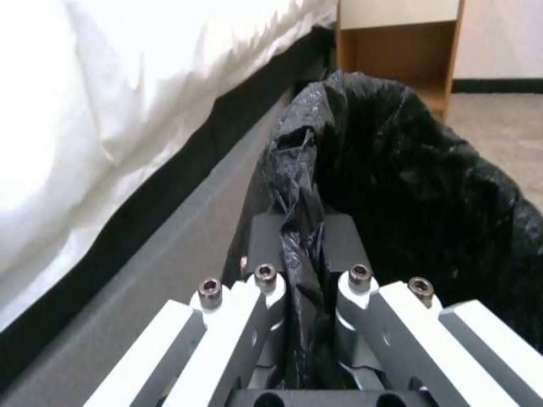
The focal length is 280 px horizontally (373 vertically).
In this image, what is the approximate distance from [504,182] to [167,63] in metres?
0.371

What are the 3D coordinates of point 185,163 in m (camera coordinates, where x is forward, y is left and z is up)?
(0.499, 0.156, 0.059)

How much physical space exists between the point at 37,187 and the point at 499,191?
365mm

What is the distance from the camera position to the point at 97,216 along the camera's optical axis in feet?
1.046

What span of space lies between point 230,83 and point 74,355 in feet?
1.338

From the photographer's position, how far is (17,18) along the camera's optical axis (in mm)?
231

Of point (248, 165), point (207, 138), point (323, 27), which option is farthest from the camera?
point (323, 27)

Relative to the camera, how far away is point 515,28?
3.458 feet

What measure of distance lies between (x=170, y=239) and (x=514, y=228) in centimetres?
44.1

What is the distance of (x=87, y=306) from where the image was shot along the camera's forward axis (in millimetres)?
366

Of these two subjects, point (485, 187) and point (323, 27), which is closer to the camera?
point (485, 187)

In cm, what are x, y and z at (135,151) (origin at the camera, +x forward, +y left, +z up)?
(35.9, 17.8, 5.5)

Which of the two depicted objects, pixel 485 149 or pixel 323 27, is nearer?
pixel 485 149

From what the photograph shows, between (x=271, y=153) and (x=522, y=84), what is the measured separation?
144.6 cm

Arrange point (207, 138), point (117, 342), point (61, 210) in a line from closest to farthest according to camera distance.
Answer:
point (61, 210) → point (117, 342) → point (207, 138)

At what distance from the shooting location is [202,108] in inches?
18.42

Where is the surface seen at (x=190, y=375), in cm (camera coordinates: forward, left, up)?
(6.5, 1.9, -2.9)

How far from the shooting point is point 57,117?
10.04 inches

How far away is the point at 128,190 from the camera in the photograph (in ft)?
1.198

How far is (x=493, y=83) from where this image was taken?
1148 mm

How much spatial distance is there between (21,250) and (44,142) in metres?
0.073

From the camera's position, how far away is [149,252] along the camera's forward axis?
44.0 cm

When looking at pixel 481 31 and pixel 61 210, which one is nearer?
pixel 61 210
